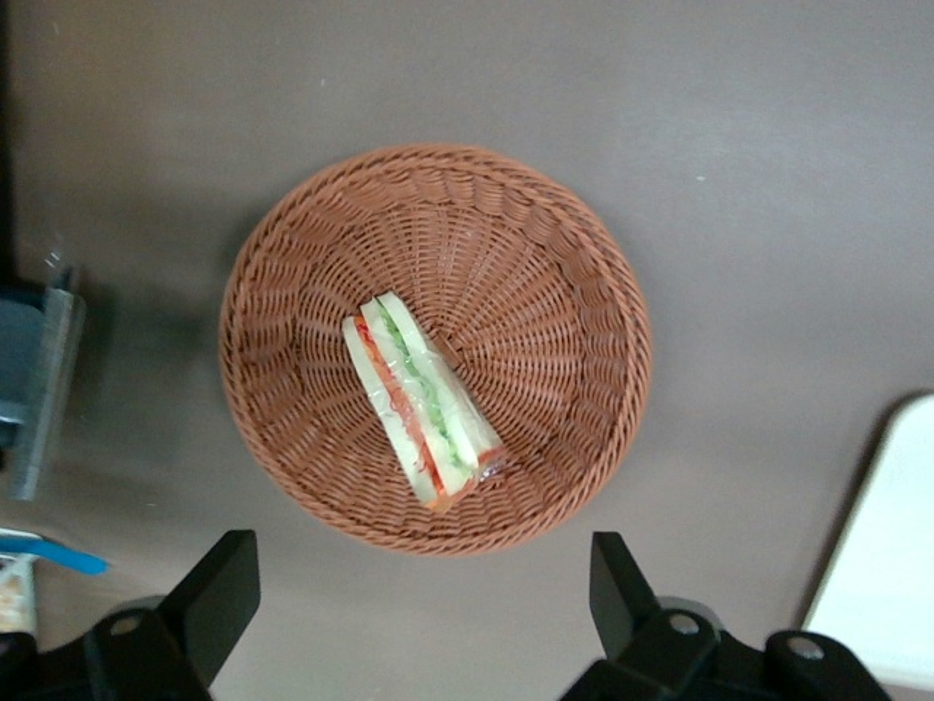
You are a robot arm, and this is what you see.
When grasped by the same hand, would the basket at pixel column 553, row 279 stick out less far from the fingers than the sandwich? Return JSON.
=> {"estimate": "no"}
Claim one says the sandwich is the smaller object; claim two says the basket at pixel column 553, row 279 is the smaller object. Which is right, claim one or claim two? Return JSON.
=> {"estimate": "claim one"}
